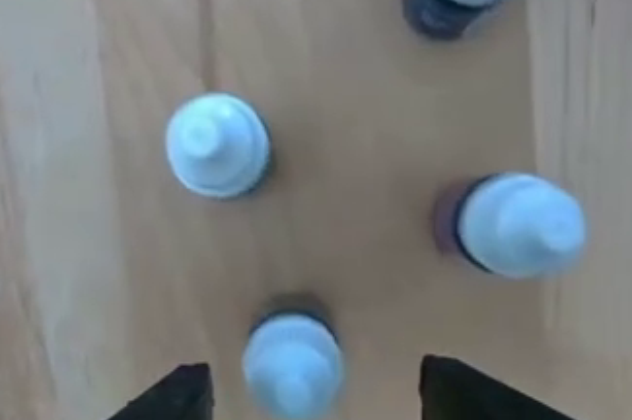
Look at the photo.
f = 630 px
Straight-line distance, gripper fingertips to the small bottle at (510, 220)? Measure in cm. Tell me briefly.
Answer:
Roughly 4.2 centimeters.
